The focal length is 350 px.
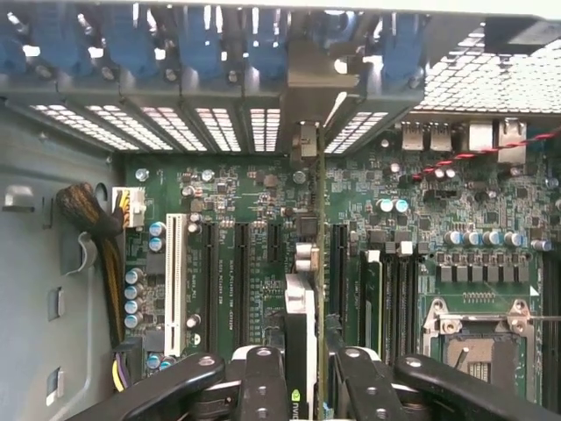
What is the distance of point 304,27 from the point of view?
0.104m

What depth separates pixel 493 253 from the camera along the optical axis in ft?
0.748

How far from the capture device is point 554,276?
229 mm

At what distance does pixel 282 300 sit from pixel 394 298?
0.072 meters

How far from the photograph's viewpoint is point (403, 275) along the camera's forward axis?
223mm

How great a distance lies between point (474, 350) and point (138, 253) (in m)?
0.228

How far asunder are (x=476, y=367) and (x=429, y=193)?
119mm

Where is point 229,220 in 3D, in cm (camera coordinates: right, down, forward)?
(-3.2, 0.4, 22.2)

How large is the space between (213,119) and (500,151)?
6.52 inches

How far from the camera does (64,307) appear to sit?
0.546 feet

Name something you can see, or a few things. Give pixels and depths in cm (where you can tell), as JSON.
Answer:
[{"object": "motherboard", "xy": [237, 203], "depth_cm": 22.2}, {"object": "gpu", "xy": [322, 230]}]

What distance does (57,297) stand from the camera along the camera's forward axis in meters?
0.162

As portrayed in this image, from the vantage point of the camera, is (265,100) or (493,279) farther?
(493,279)

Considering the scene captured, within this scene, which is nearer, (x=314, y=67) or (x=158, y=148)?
(x=314, y=67)

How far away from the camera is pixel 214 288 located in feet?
0.722

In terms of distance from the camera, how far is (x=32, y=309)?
5.71 inches

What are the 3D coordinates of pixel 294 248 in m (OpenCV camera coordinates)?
(0.009, 0.022, 0.223)

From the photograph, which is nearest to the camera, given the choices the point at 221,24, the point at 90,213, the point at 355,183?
the point at 221,24
